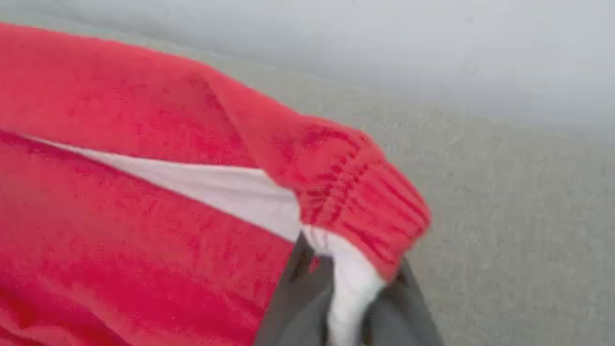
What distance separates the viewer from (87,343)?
0.684ft

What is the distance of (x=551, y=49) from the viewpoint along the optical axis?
0.380 m

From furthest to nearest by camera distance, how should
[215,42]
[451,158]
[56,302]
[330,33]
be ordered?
[215,42] → [330,33] → [451,158] → [56,302]

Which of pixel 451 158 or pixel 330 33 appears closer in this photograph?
pixel 451 158

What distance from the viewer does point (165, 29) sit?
54.4 cm

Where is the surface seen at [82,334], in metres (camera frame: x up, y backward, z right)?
(-0.070, -0.212, -0.098)

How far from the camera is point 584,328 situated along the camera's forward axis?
0.768 feet

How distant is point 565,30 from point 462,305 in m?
0.254

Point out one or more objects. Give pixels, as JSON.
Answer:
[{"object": "gathered red band", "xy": [361, 202]}]

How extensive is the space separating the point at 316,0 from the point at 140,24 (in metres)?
0.239

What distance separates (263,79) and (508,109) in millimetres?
263

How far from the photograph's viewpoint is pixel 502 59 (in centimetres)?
40.8

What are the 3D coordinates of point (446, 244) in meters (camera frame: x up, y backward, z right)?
(-0.042, -0.268, 0.082)

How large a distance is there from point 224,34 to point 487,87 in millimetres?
287

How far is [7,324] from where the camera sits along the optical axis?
21.8 cm

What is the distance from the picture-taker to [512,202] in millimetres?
279

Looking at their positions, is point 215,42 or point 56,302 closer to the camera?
point 56,302

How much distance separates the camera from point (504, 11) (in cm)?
36.4
